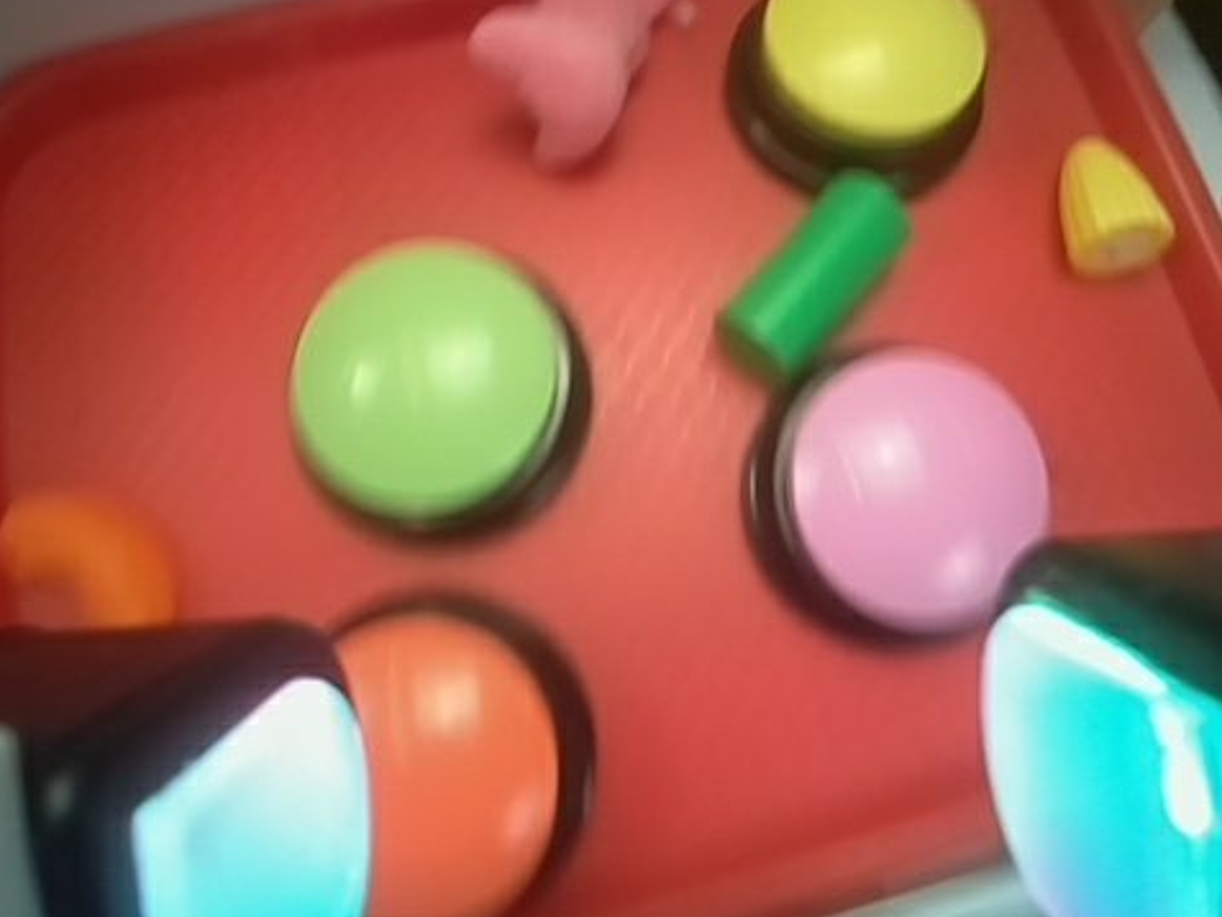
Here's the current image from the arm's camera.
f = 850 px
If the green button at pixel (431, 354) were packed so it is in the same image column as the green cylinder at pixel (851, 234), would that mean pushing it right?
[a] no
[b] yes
b
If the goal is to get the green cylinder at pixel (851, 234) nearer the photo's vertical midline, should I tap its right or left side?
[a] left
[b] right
b
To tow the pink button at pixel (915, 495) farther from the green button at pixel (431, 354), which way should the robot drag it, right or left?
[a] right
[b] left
a
